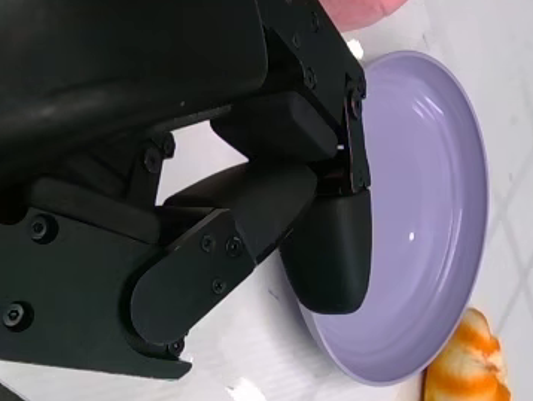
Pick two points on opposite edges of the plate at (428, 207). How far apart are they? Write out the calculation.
Real size: about 19.8 cm
Edges: (364, 383), (448, 72)
Size in the image = sqrt((448 - 364)^2 + (383 - 72)^2) = 322 px
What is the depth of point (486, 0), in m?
0.455
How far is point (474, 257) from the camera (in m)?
0.432
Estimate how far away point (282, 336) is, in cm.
33.2
